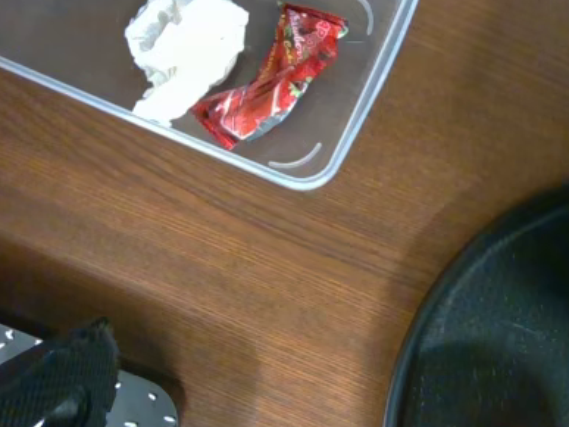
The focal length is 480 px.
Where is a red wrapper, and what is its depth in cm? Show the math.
Position in the image: (240, 112)
Edges: (216, 137), (327, 13)
Size in the image = √((327 - 216)² + (137 - 13)²) = 166 px
Actual size ≈ 11.1 cm
Depth = focal length · actual size / size in the image = 480 · 11.1 / 166 = 32.1 cm
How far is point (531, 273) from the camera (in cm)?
32.0
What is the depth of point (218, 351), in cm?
30.6
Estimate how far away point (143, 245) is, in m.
0.32
